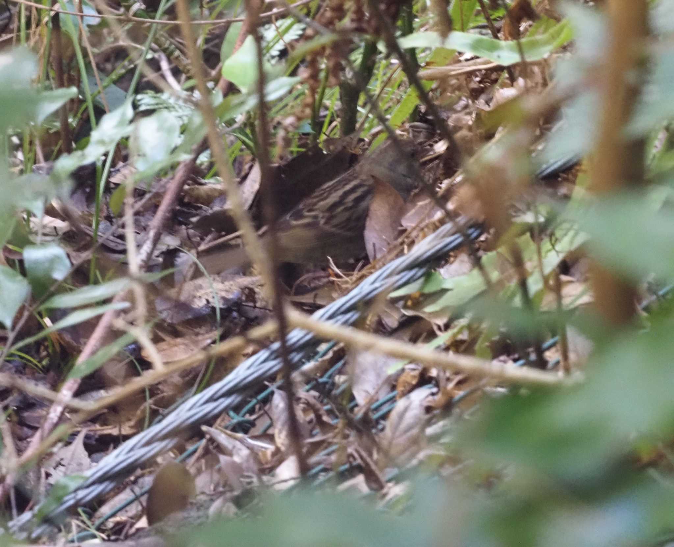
The depth of the green leaf at <494, 44> is 805 mm.
Of pixel <324, 355> and pixel <431, 136>, the one in front from the camera's view is pixel <324, 355>.
From where the picture was taken, pixel <355, 140> is about 1068 mm away.
The distance from the green leaf at <494, 44> to pixel <324, 355> is 263 mm.
Pixel <431, 136> and pixel <355, 140> are 83 mm apart.
The depth at pixel <197, 188> is 1054 mm.
